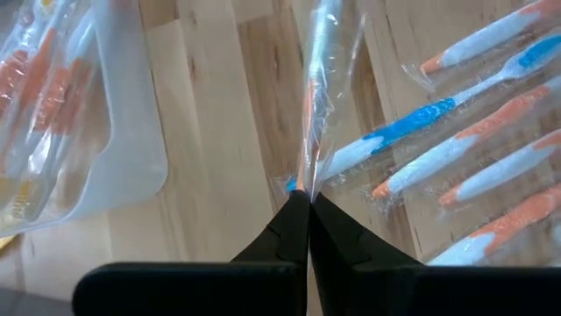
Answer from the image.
camera depth of the spot at column 490, row 85: 0.177 m
the spot at column 386, row 157–the wrapped orange toothbrush at column 312, row 114 distance: 0.057 m
the spot at column 61, row 30 depth (from camera): 0.195 m
estimated 3D distance, the spot at column 61, row 30 to the spot at column 487, row 259: 0.318 m
the spot at column 420, row 73 distance from the spot at column 490, row 85: 0.042 m
Distance (the spot at column 453, row 101, the spot at column 258, row 46): 0.139 m
depth to the wrapped orange toothbrush at column 312, row 114: 0.198 m
